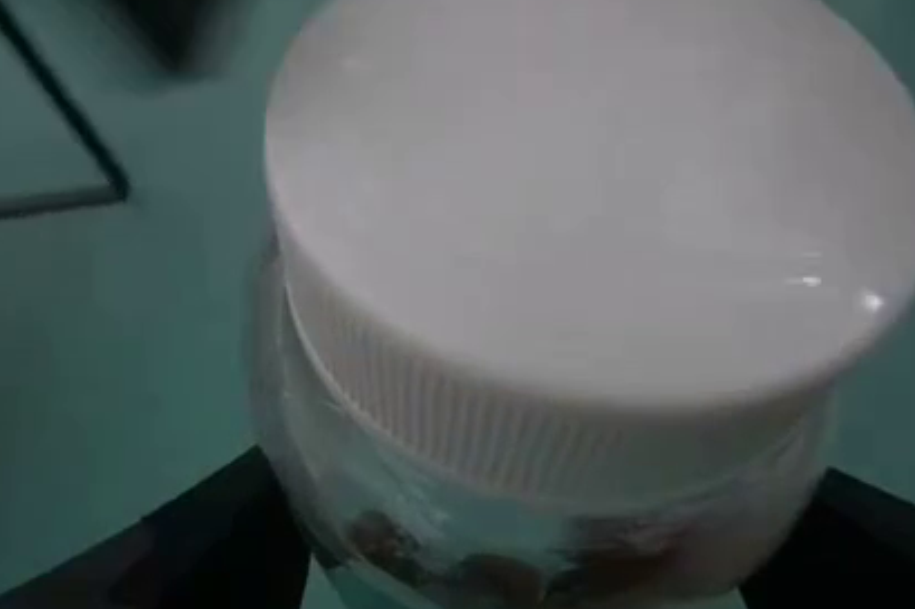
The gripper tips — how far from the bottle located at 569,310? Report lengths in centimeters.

around 6.5 centimeters

